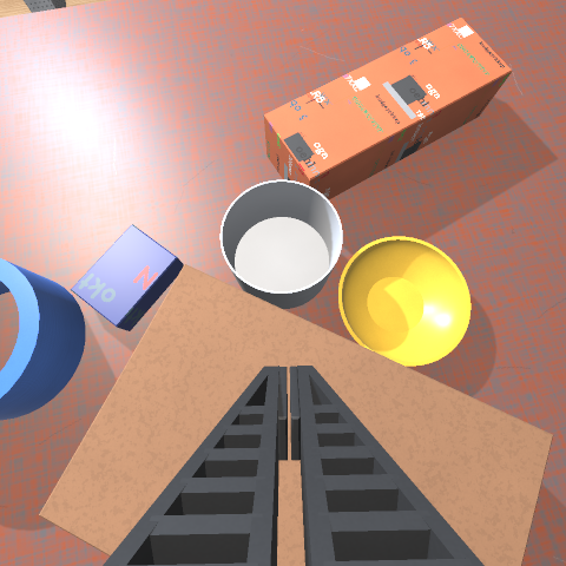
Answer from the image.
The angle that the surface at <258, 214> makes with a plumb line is 2 deg.
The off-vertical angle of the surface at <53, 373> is 0 deg.
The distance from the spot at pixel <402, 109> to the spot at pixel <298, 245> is 12 centimetres.
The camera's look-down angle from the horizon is 74 deg.
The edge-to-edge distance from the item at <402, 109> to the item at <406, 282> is 5 centimetres.
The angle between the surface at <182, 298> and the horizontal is 0 deg.
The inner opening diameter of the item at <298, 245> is 7 centimetres.
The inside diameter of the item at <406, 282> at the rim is 8 centimetres.
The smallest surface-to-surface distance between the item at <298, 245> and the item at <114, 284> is 3 centimetres.
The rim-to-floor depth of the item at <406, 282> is 2 centimetres.
